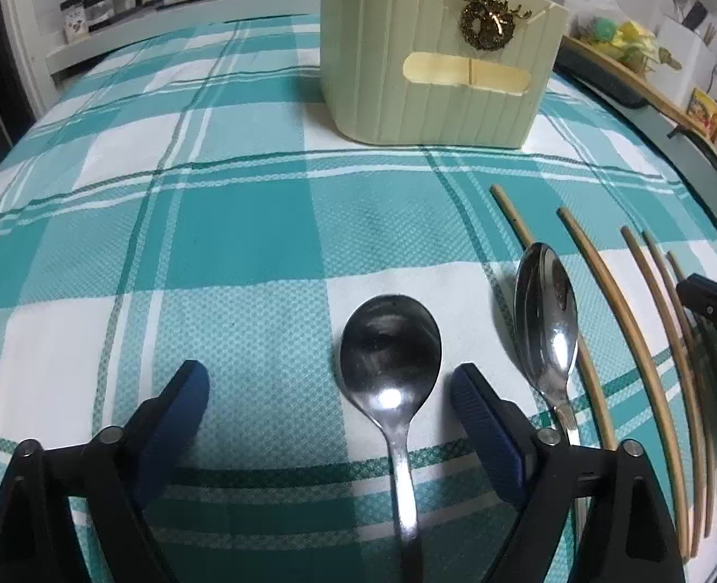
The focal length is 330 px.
Input: Tell me the distance from the viewpoint to point (386, 498).
Output: 9.4 centimetres from the camera.
Input: Point (214, 84) is it farther from camera than point (427, 425)?
Output: Yes.
Input: If I'm looking through this camera, how far away is point (229, 158)?
Output: Roughly 18.4 centimetres from the viewpoint.
